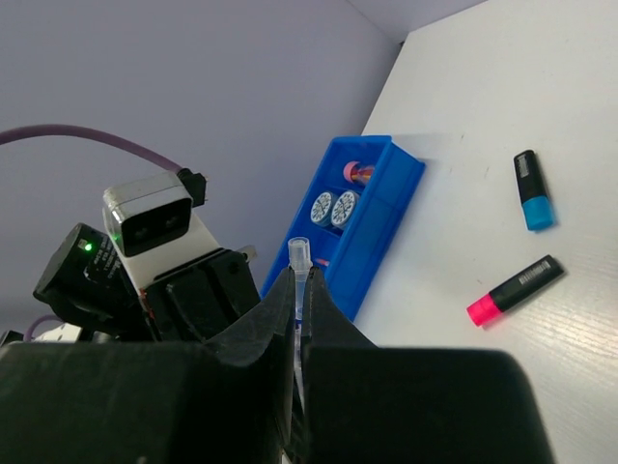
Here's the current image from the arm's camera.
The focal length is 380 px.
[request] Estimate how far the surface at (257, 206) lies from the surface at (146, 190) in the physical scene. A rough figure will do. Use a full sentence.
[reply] The real-world distance between the surface at (146, 190) and the surface at (257, 206) is approximately 61 centimetres.
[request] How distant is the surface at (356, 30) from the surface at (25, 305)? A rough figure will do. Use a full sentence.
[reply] A string stretched from the surface at (25, 305) to the surface at (356, 30) would measure 86 centimetres.
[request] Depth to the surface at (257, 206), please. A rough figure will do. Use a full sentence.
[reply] The surface at (257, 206) lies at roughly 81 centimetres from the camera.
